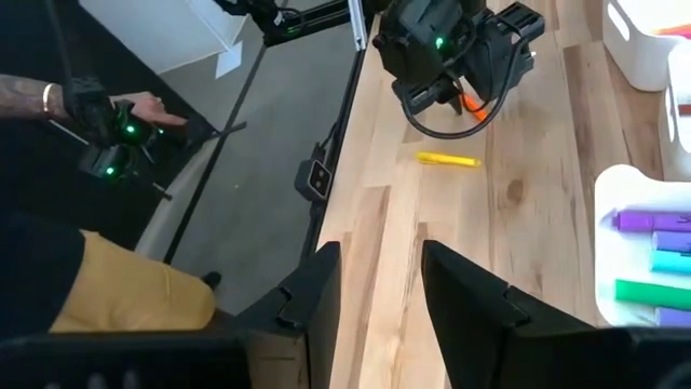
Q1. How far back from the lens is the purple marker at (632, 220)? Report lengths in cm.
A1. Around 31 cm.

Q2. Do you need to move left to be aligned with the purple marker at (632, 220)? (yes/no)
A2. No.

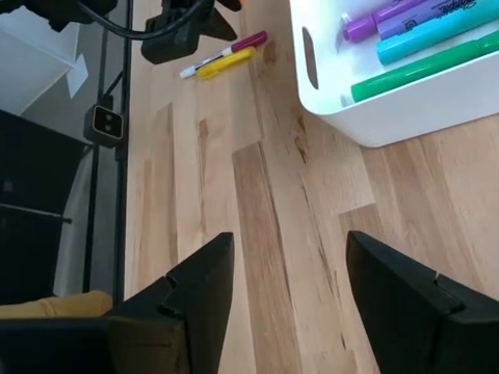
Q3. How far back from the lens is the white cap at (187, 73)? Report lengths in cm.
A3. Around 44 cm.

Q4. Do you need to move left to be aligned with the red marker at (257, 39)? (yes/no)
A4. Yes.

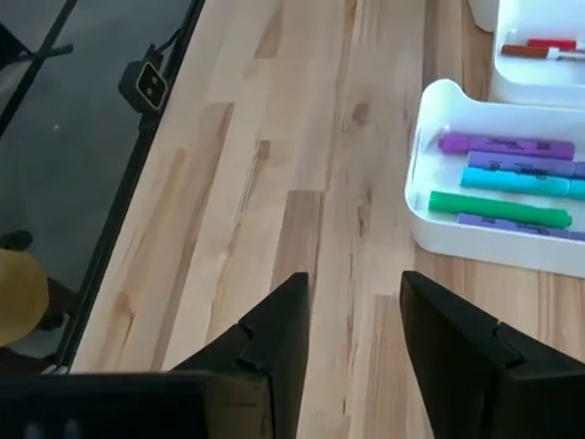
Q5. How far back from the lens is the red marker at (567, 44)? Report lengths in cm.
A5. Around 42 cm.

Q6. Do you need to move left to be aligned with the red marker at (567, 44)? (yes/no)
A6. No.

